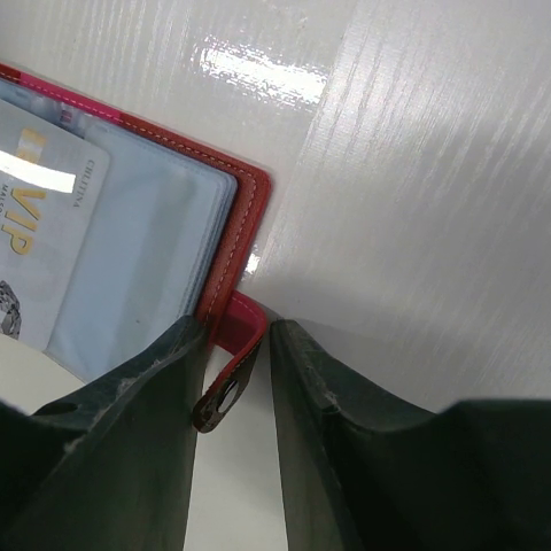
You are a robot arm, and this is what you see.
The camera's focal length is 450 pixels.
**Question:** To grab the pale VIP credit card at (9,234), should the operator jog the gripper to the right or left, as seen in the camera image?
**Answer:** left

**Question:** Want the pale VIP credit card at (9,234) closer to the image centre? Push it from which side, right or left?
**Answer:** left

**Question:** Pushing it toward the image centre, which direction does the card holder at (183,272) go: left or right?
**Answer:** right

